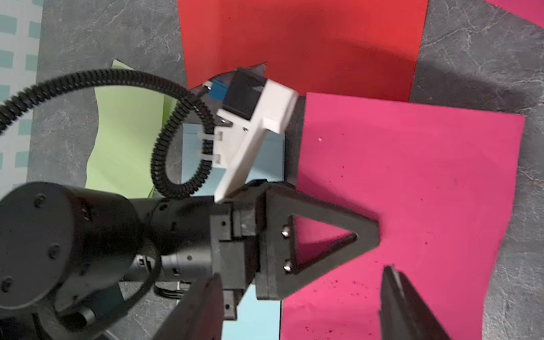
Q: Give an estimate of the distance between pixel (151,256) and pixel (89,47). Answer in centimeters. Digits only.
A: 43.4
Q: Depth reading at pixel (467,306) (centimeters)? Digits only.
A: 25.1
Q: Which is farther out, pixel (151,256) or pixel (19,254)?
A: pixel (151,256)
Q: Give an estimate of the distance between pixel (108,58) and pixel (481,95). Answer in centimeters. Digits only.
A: 49.6
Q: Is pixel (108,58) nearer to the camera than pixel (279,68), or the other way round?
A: pixel (279,68)
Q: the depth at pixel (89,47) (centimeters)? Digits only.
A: 54.2
